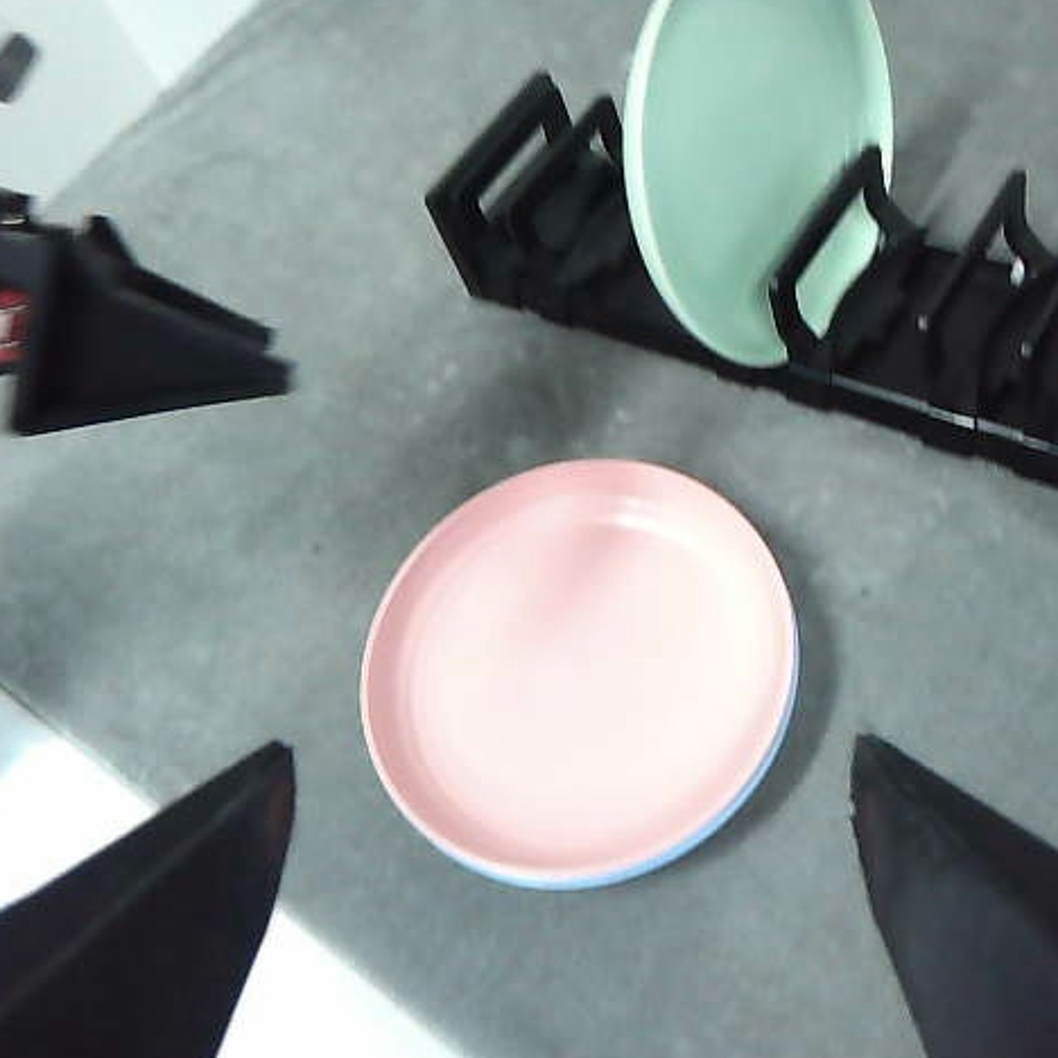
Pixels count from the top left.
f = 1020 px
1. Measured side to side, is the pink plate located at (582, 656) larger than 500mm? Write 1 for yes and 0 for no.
0
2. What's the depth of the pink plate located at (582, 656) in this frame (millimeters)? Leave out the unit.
482
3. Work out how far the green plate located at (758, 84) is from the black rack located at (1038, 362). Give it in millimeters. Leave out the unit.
185
